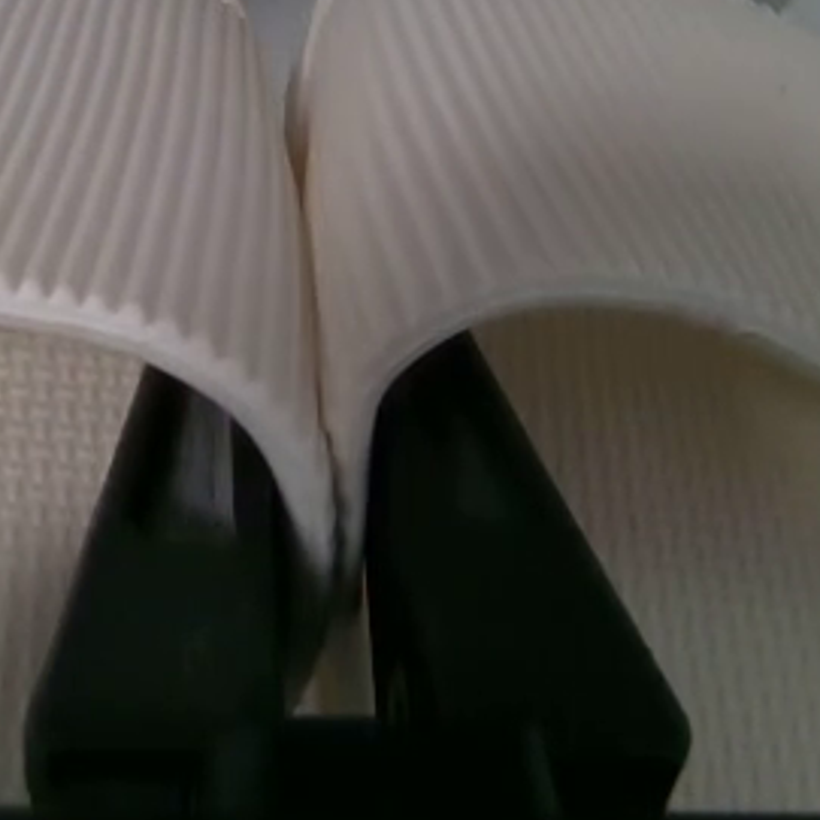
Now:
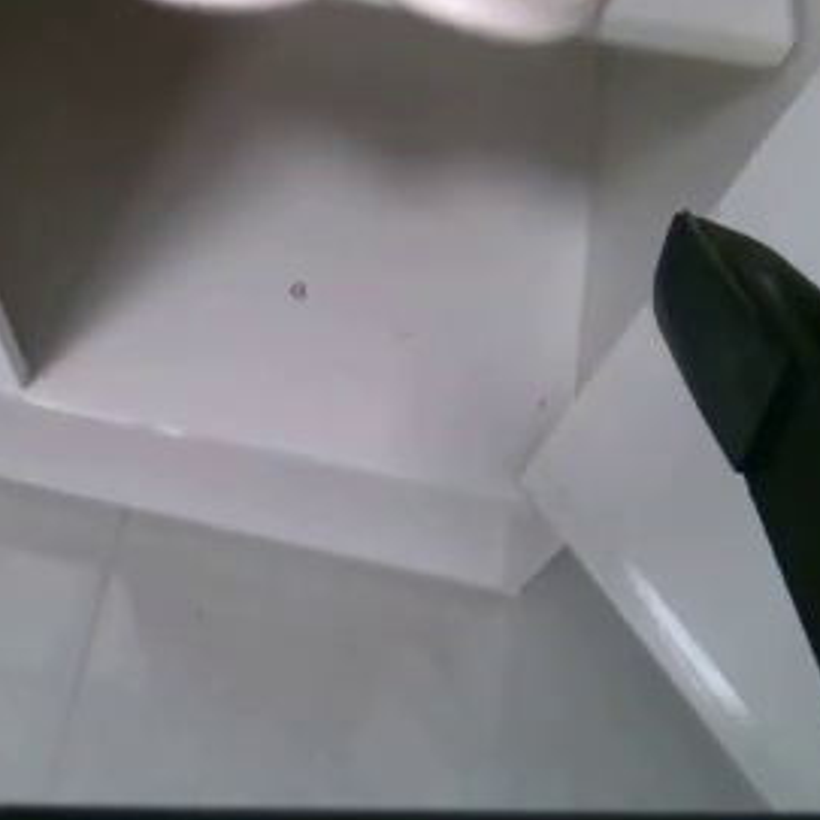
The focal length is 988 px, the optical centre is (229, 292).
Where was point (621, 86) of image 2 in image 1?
out of view
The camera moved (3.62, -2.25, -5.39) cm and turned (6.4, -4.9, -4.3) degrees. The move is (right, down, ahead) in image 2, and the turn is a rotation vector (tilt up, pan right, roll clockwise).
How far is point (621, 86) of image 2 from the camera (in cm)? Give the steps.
In image 1: out of view, so can't triangulate
Estimated depth: about 47.9 cm
